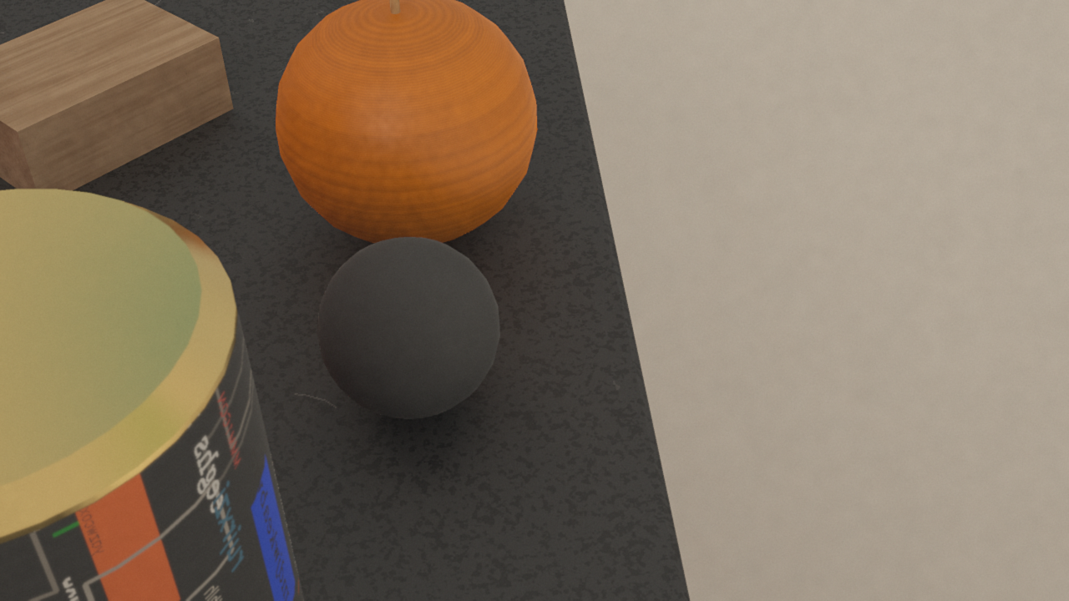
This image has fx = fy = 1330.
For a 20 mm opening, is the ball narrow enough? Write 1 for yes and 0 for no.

0

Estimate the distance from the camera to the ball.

291 mm

